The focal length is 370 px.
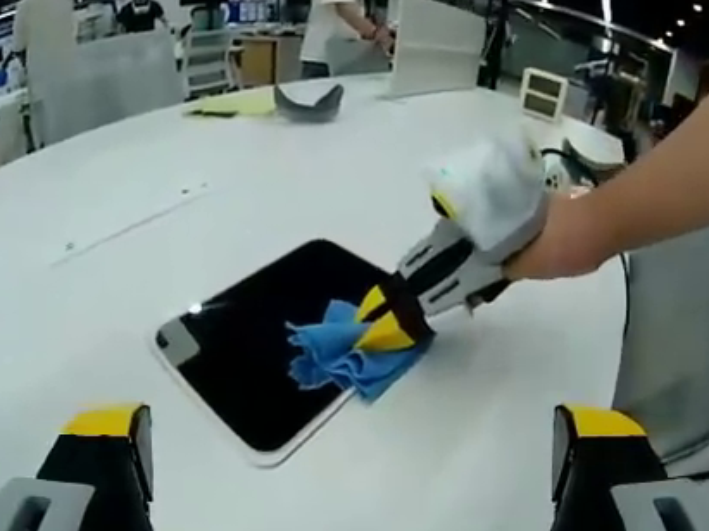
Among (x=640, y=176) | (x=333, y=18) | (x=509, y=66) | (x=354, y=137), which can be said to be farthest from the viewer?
(x=509, y=66)

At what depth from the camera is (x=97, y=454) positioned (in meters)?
0.065

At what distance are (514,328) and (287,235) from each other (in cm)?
28.6

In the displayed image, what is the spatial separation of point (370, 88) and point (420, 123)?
44.1 cm

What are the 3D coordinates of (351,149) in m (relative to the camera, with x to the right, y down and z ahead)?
(-0.006, -0.230, 0.698)

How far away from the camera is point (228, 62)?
8.659 feet

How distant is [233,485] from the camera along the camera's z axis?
0.681ft

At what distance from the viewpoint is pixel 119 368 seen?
26.3 centimetres

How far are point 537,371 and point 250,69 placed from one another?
459.2 centimetres

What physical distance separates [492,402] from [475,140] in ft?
2.400

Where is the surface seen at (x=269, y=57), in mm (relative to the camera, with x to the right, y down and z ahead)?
(-1019, -2515, 3832)

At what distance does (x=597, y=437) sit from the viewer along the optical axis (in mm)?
79

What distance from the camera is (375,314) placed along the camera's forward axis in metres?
0.300

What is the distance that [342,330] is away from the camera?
0.940ft

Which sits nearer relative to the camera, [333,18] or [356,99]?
[356,99]

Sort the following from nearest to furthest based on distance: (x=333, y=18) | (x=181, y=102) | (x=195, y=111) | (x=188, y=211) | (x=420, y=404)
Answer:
(x=420, y=404) < (x=188, y=211) < (x=195, y=111) < (x=181, y=102) < (x=333, y=18)

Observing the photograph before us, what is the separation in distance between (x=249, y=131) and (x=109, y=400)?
649 millimetres

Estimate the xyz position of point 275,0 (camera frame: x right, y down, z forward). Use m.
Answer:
(-1.308, -4.413, 4.823)

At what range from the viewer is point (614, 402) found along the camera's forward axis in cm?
28.3

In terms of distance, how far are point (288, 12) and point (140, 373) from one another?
6.477 meters

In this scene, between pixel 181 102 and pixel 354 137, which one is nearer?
pixel 354 137

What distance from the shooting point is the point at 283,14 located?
4.988 meters

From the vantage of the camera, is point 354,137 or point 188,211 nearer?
point 188,211
